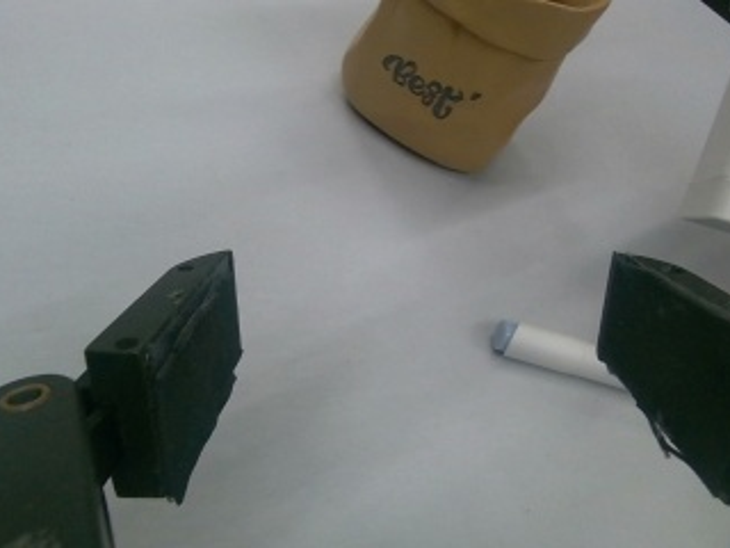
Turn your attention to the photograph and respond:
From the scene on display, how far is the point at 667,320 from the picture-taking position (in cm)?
7.9

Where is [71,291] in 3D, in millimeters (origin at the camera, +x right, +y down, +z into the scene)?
(-84, 5, 141)

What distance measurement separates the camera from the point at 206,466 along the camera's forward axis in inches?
4.94

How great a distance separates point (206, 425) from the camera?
0.260ft

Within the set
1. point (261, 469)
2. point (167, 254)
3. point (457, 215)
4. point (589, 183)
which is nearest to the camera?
point (261, 469)

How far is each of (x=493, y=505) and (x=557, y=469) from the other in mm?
26

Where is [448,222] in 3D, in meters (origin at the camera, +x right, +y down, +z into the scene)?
(0.033, -0.021, 0.199)

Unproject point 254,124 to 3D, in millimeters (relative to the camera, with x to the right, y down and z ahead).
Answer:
(-44, -60, 199)

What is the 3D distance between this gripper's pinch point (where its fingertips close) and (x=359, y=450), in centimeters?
5.6

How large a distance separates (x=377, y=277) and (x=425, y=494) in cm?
7.2

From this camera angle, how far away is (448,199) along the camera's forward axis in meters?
0.206

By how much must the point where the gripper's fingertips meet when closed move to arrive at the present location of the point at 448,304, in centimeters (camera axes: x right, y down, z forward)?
(1.9, 0.9, 6.4)

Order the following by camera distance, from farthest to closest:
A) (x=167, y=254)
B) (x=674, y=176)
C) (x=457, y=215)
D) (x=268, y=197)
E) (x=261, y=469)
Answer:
(x=674, y=176) > (x=457, y=215) > (x=268, y=197) > (x=167, y=254) > (x=261, y=469)

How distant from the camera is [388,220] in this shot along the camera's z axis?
190 millimetres

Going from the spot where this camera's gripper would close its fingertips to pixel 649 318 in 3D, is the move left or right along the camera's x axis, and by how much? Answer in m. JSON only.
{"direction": "right", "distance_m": 0.037}

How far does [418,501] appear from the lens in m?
0.135

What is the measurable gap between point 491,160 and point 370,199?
0.234ft

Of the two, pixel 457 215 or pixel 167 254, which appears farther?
pixel 457 215

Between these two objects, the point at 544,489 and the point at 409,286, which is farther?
the point at 409,286

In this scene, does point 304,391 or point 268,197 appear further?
point 268,197

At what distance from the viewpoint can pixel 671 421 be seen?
0.079 meters

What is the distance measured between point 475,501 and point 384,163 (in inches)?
5.20

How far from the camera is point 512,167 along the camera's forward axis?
0.231 meters

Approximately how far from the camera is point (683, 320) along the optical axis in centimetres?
7.6

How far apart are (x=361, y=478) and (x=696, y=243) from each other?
207mm

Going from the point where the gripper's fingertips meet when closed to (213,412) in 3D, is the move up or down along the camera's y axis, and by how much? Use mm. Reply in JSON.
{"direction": "down", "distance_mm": 21}

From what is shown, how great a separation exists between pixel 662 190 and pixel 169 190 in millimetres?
240
